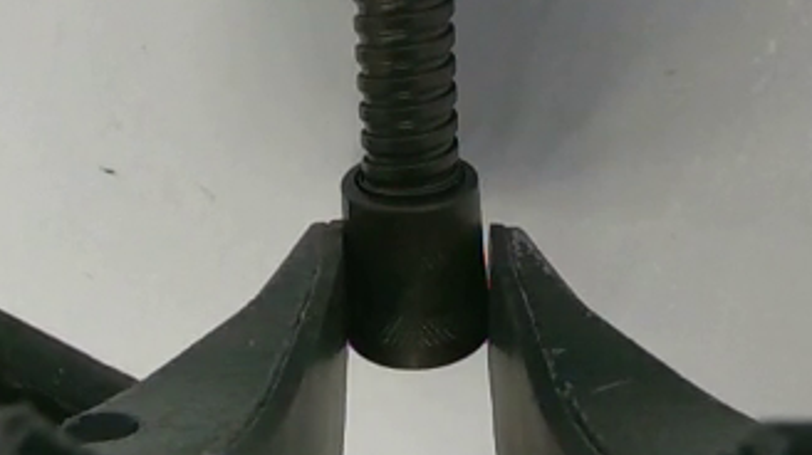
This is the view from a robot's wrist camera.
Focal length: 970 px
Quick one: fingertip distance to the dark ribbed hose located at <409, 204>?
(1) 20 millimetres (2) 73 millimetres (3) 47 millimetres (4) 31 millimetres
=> 1
